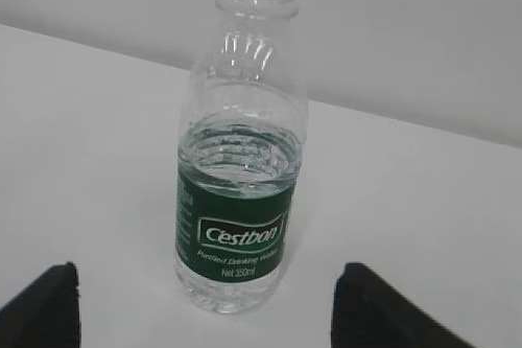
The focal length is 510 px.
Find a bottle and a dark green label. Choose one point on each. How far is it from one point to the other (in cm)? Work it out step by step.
Bottle: pixel (242, 123), depth ≈ 22.2 cm
Dark green label: pixel (231, 238), depth ≈ 24.1 cm
Gap in the image plane ≈ 5.2 cm
Depth gap = 24.1 - 22.2 = 1.9 cm
Distance = √(gap in the image plane² + depth gap²) = √(5.2² + 1.9²) = 5.5 cm
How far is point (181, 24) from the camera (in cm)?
54.0
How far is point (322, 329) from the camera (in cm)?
27.3
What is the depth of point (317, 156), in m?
0.415
